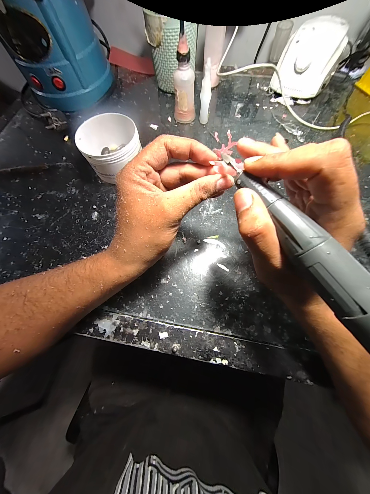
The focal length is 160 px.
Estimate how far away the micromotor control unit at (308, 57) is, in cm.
33.4
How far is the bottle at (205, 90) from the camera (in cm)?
30.1
